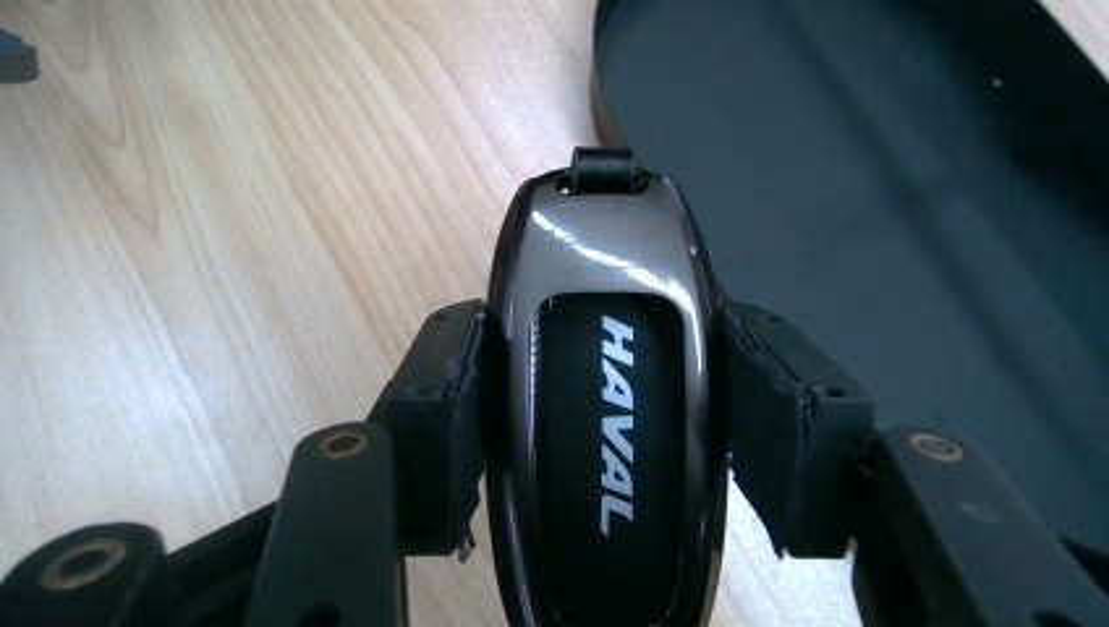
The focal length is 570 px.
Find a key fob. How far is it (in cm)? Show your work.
Position in the image: (605, 474)
Edges: (490, 386), (707, 386)
Size in the image = 707 - 490 = 217 px
Actual size ≈ 3.2 cm
Distance = focal length * actual size / size in the image = 570 * 3.2 / 217 = 8.4 cm
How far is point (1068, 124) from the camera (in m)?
0.202
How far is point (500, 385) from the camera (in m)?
0.087
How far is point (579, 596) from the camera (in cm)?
8.4
